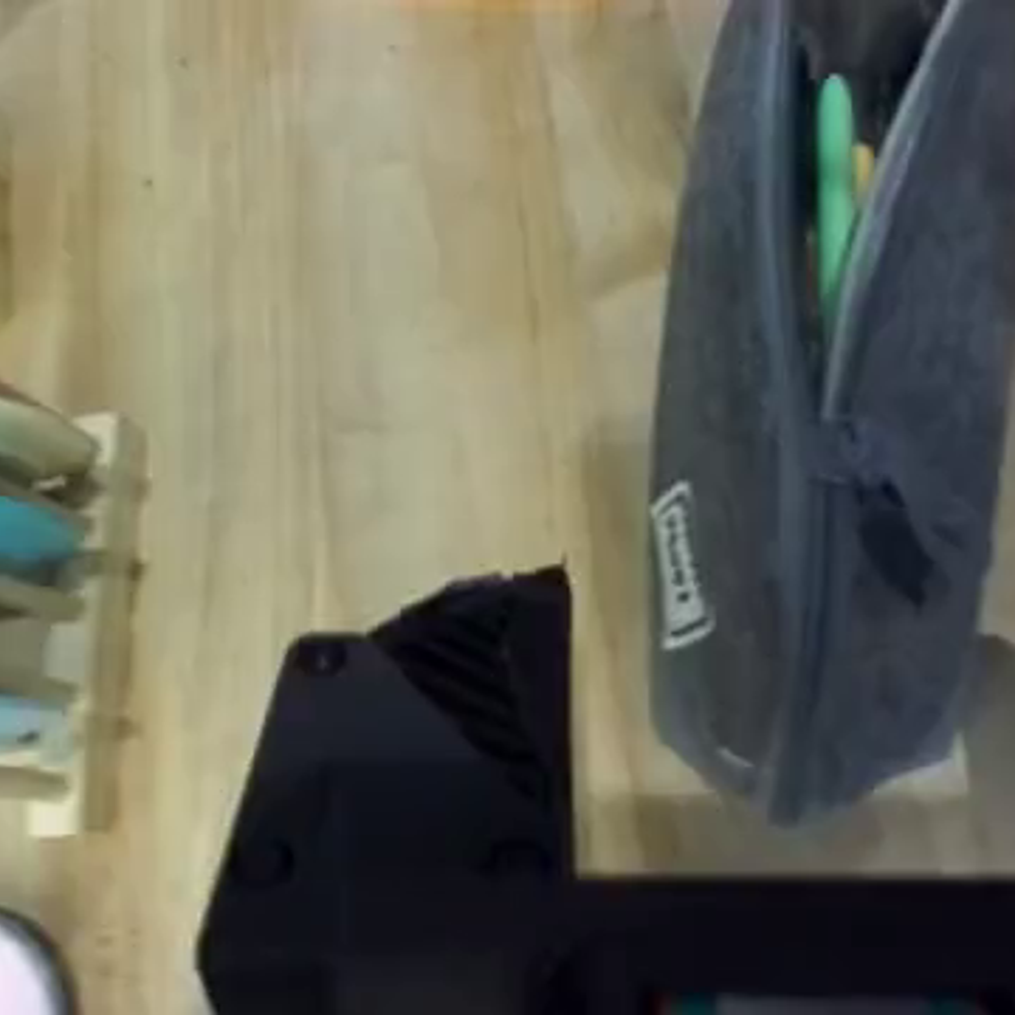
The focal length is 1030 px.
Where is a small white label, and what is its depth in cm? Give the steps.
Location: (678, 565)
Endpoints: (673, 489), (689, 643)
Apparent size = sqrt((689 - 673)^2 + (643 - 489)^2) = 155 px
Physical size ≈ 3.7 cm
Distance from the camera = focal length * physical size / apparent size = 1030 * 3.7 / 155 = 24.6 cm
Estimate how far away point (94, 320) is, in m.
0.352
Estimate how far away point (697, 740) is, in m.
0.248
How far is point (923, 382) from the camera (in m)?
0.210
